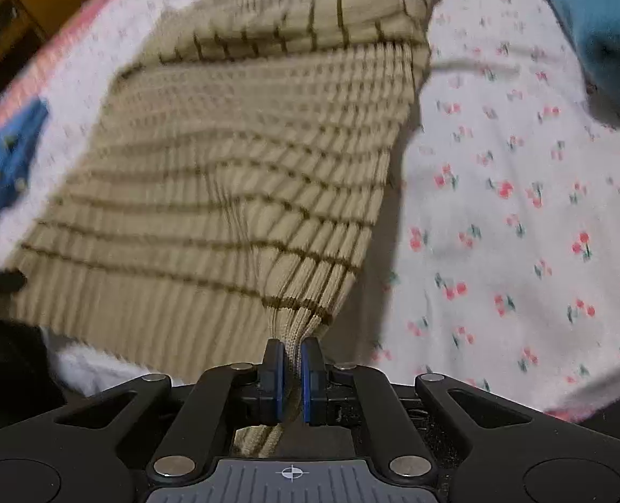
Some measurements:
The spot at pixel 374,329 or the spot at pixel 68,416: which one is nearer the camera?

the spot at pixel 68,416

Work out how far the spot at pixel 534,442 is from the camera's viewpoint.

5.7 cm

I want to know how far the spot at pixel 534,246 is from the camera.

20.5 cm

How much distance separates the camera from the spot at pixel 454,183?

23.2 cm

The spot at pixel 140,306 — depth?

26.3 cm

